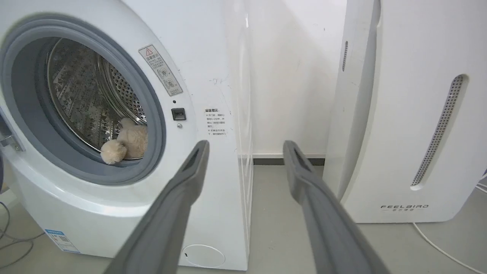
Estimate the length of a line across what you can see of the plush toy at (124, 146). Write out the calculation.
True size ≈ 13.7 cm
Edge pixels: (112, 164), (140, 125)
Size in pixels = √((140 − 112)² + (164 − 125)²) = 48 px
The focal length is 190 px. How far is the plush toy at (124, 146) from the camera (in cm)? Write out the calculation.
Depth = focal length × true size / size in pixels = 190 × 13.7 / 48 = 54.2 cm
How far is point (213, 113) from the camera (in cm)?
29.4
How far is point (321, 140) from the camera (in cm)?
84.9
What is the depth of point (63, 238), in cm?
52.4
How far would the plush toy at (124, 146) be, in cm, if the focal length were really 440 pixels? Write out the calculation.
Depth = focal length × true size / size in pixels = 440 × 13.7 / 48 = 125.6 cm
